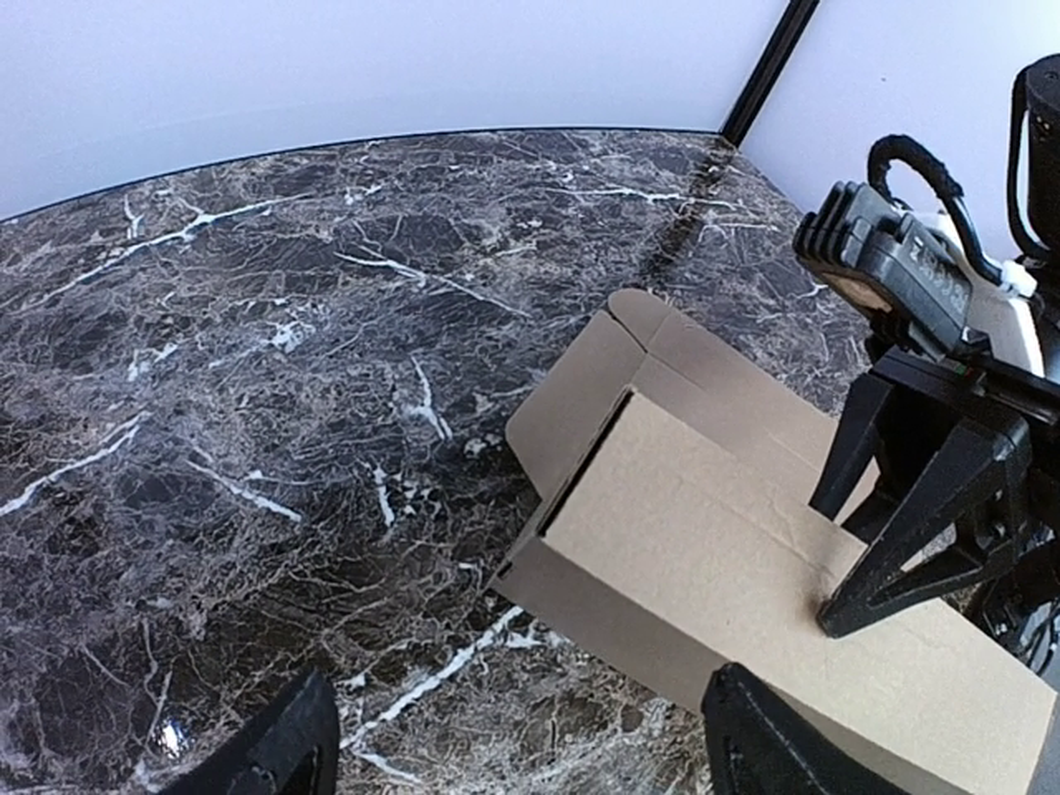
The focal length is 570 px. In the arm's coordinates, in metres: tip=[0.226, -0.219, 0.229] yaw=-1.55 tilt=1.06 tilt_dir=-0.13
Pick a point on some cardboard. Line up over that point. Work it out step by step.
Cardboard: at (674, 554)
Going straight down, the gripper lands at: (418, 735)
Error right in the picture ≈ 0.058 m
Error up in the picture ≈ 0.048 m
Picture right, in the arm's axes = (cos(yaw), sin(yaw)) = (cos(-1.55), sin(-1.55)) = (0.021, -1.000)
Picture up, in the arm's axes = (-sin(yaw), cos(yaw)) = (1.000, 0.021)
Move = error right · picture right + error up · picture up = 0.058 · (0.021, -1.000) + 0.048 · (1.000, 0.021) = (0.049, -0.057) m
Goal = tip + move = (0.226, -0.219) + (0.049, -0.057) = (0.275, -0.276) m
Distance to move = √(0.049² + (-0.057)²) = 0.075 m
Already lined up (within 0.02 m)? 0.075 ≥ 0.02, so no
